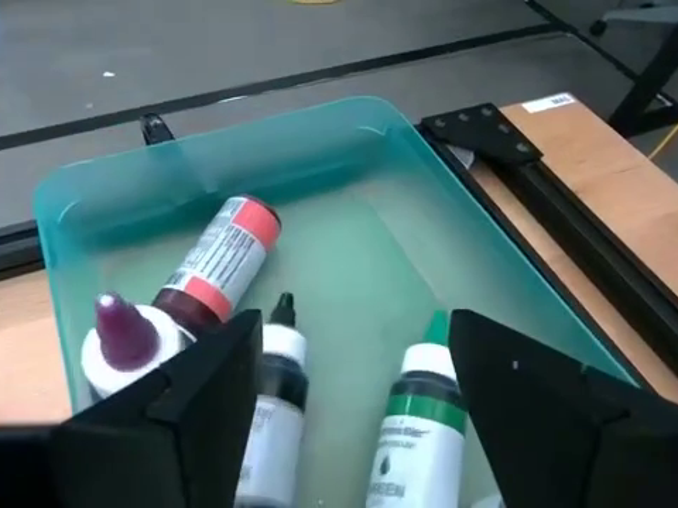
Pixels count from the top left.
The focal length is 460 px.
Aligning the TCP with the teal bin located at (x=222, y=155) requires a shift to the left.
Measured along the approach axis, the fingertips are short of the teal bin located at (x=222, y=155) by 0.146 m.
